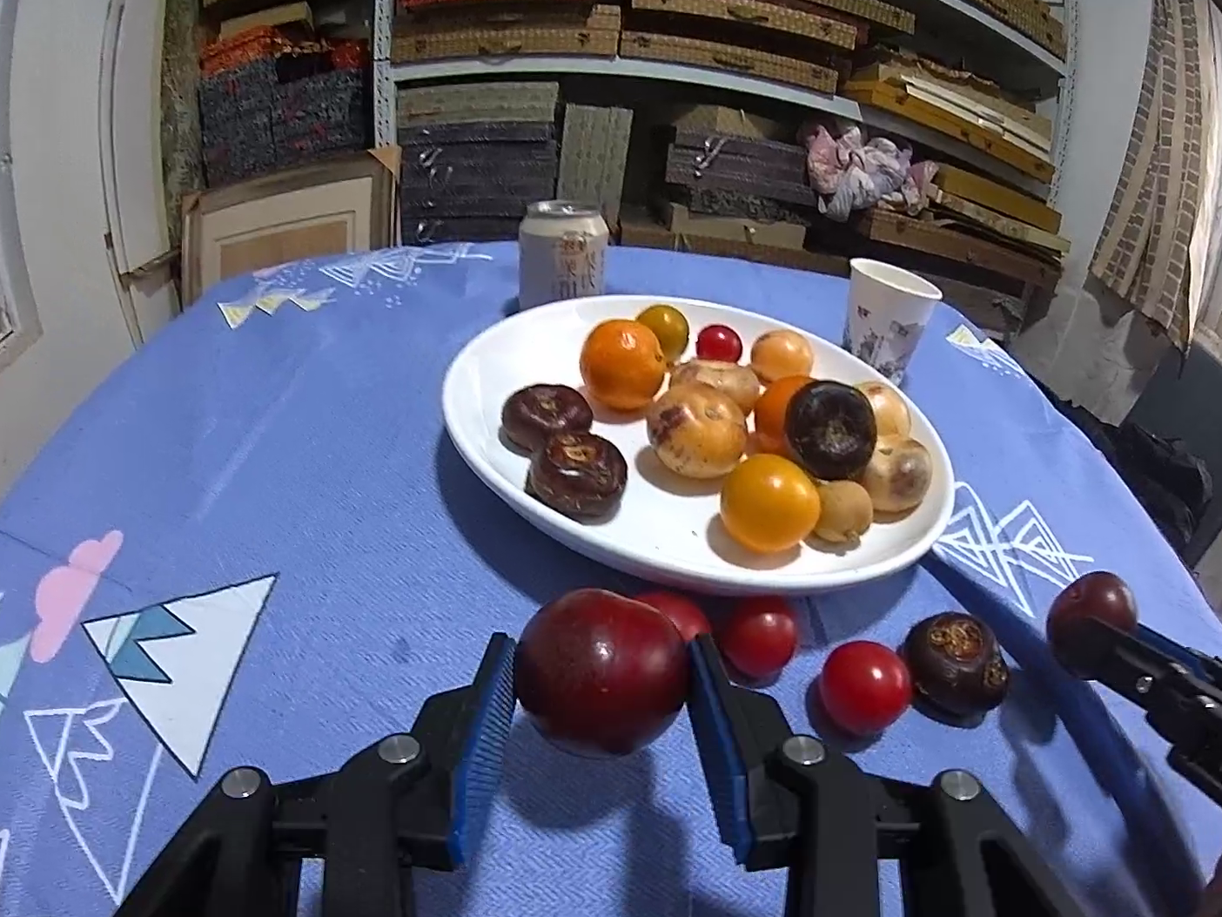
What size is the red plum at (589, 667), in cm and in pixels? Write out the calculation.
Real size ≈ 3.6 cm
Opposite edges: (519, 646), (685, 696)
Size in the image = √((685 − 519)² + (696 − 646)²) = 173 px
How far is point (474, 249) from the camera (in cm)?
48.5
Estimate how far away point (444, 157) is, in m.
1.052
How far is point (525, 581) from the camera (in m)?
0.201
